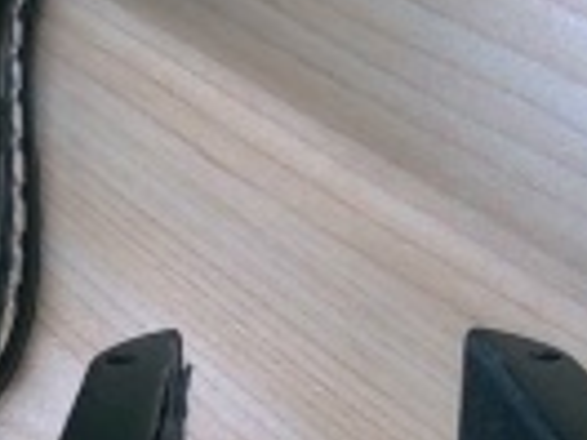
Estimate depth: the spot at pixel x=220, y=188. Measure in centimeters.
18.7 centimeters
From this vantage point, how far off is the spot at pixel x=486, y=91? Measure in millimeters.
188 millimeters
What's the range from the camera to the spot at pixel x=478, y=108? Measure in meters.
0.188 meters
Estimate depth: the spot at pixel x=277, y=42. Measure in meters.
0.190 meters
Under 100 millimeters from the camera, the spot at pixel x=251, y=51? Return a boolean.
false
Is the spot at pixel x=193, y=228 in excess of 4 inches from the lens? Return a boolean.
true
